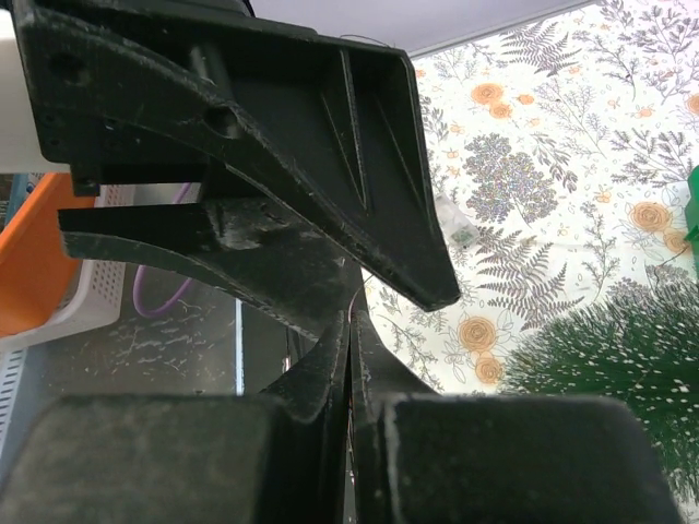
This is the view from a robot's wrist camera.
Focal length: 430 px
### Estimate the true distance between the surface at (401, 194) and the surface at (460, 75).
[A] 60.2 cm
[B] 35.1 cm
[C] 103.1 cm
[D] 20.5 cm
A

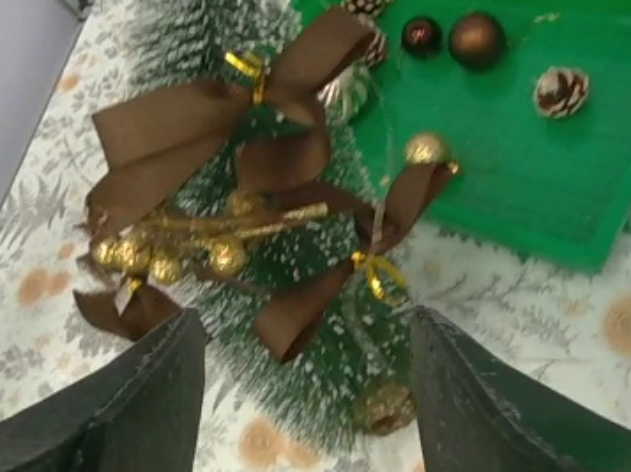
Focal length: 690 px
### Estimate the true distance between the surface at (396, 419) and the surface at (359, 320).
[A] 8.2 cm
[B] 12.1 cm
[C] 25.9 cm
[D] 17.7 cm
D

